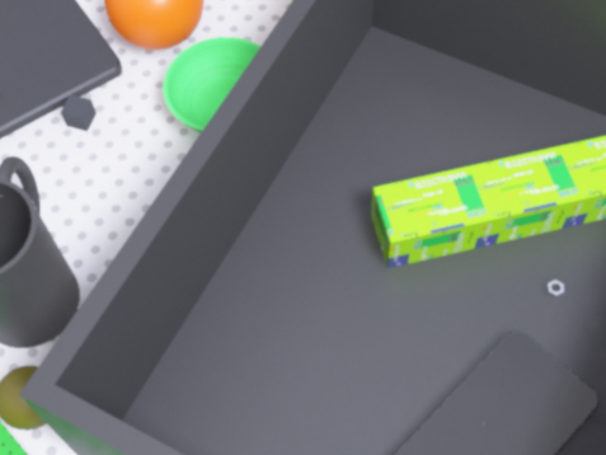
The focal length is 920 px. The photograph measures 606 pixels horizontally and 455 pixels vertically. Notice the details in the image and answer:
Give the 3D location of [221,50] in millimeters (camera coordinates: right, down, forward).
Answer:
(-61, -133, 688)

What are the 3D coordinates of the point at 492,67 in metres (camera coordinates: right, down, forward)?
(0.142, -0.119, 0.688)

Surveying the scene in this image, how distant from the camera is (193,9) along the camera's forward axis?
2.227ft

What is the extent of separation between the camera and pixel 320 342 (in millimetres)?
592

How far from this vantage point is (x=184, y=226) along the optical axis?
53.4 centimetres

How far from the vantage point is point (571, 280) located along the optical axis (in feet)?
1.996

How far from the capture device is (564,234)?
625mm

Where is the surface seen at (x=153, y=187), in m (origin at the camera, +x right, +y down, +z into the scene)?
(-0.107, -0.029, 0.656)

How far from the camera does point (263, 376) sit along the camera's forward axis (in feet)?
1.910

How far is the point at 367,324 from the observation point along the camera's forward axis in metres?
0.597

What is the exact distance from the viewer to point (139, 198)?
65.2cm

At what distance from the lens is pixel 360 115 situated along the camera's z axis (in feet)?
2.222
